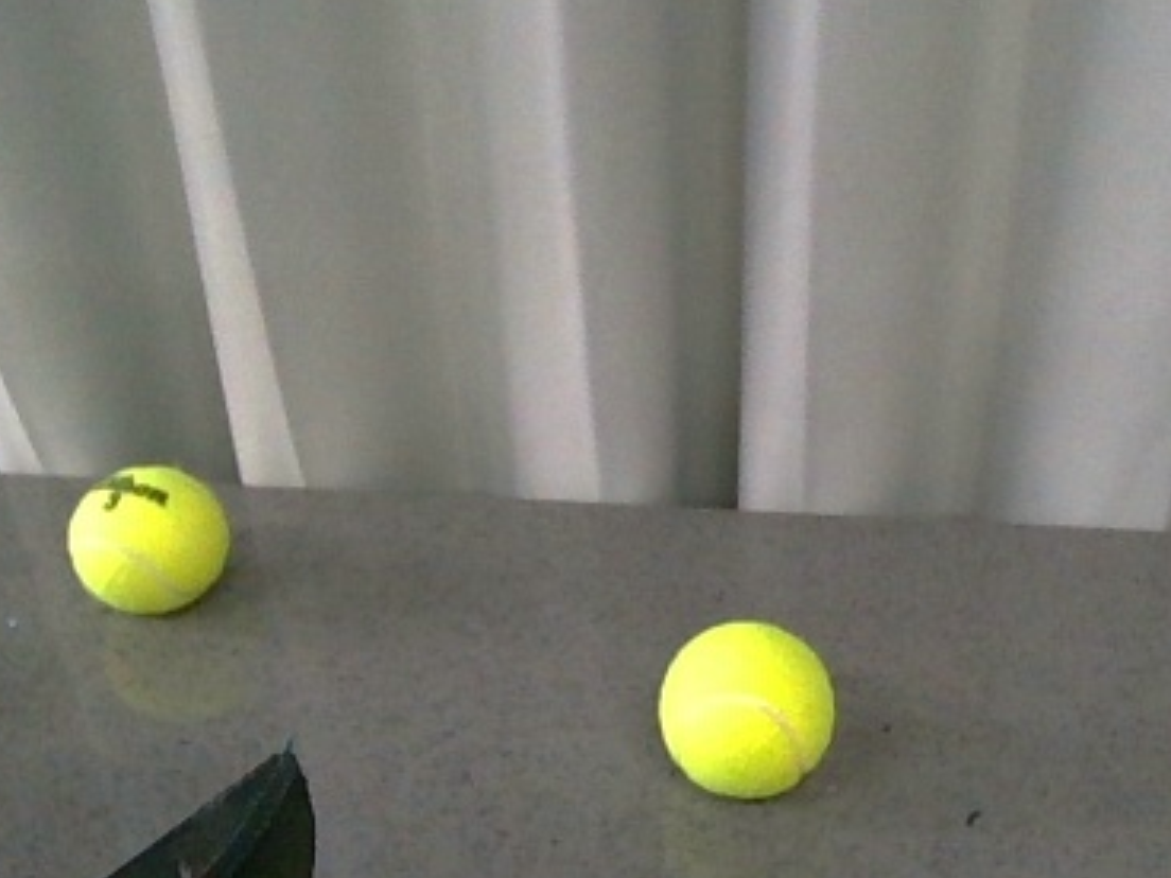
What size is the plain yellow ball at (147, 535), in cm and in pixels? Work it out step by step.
Physical size: about 6.7 cm
Edges: (147, 466), (147, 612)
Apparent size = 612 - 466 = 146 px
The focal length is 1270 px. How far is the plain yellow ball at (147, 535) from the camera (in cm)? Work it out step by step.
Distance from the camera = focal length * physical size / apparent size = 1270 * 6.7 / 146 = 58.3 cm
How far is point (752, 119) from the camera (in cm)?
59.3
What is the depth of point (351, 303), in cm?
66.7
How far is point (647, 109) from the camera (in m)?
0.595
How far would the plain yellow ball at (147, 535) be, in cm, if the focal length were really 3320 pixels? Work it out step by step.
Distance from the camera = focal length * physical size / apparent size = 3320 * 6.7 / 146 = 152.4 cm
